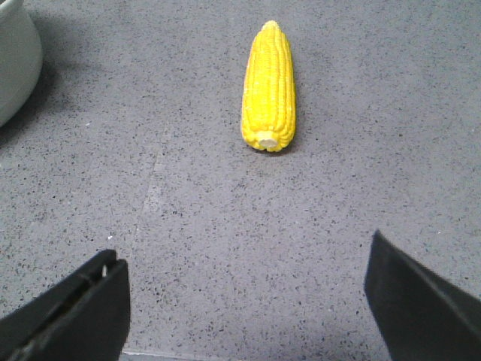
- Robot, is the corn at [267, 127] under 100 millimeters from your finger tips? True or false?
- False
